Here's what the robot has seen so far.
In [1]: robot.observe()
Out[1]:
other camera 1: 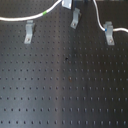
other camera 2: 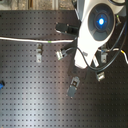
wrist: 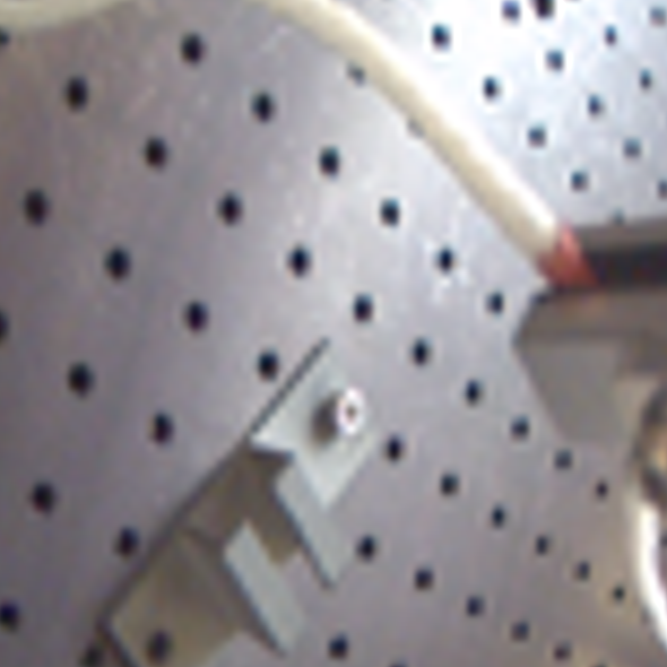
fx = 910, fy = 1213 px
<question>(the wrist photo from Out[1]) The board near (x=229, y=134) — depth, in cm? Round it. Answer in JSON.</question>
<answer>{"value_cm": 24}</answer>
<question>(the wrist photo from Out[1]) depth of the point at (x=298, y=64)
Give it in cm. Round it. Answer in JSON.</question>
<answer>{"value_cm": 26}</answer>
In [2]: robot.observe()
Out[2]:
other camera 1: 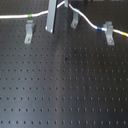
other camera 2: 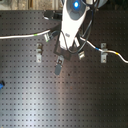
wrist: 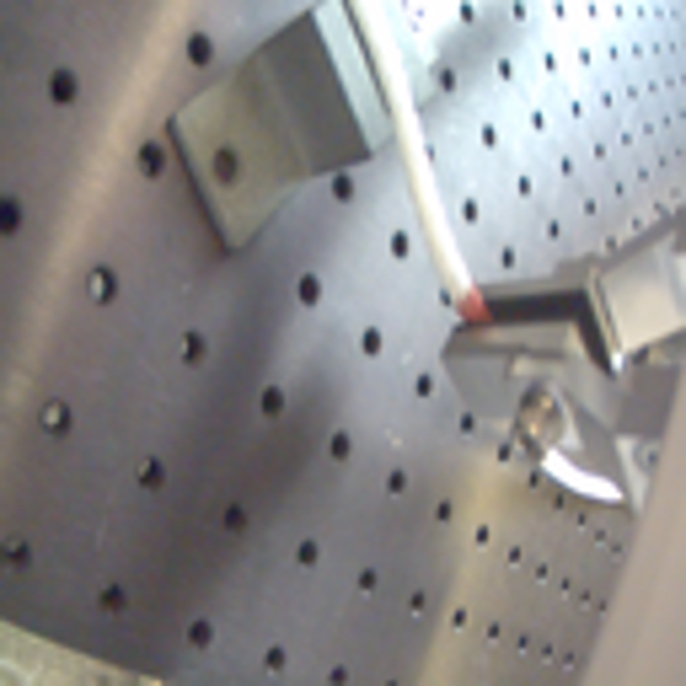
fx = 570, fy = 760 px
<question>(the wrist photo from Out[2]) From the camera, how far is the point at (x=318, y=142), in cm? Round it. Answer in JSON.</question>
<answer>{"value_cm": 13}</answer>
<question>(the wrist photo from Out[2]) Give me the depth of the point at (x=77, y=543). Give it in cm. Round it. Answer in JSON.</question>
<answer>{"value_cm": 11}</answer>
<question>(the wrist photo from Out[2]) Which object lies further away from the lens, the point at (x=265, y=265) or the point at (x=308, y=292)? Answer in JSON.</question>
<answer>{"value": "point at (x=308, y=292)"}</answer>
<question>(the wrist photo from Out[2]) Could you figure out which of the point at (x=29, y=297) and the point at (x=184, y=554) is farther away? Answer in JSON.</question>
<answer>{"value": "point at (x=184, y=554)"}</answer>
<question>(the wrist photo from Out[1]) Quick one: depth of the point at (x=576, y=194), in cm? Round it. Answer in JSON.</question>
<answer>{"value_cm": 32}</answer>
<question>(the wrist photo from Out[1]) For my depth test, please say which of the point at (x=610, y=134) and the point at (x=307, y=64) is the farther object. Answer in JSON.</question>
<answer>{"value": "point at (x=610, y=134)"}</answer>
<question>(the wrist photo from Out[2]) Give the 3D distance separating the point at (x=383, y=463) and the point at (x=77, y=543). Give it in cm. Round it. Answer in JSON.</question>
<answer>{"value_cm": 9}</answer>
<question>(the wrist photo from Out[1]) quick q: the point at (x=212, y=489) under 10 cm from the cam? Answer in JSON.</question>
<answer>{"value": false}</answer>
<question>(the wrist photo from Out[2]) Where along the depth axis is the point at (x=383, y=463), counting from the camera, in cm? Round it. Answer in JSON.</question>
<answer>{"value_cm": 16}</answer>
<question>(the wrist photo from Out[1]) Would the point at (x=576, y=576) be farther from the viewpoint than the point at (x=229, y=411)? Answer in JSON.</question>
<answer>{"value": true}</answer>
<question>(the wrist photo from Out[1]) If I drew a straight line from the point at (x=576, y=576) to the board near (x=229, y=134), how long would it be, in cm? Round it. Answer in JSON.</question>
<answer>{"value_cm": 18}</answer>
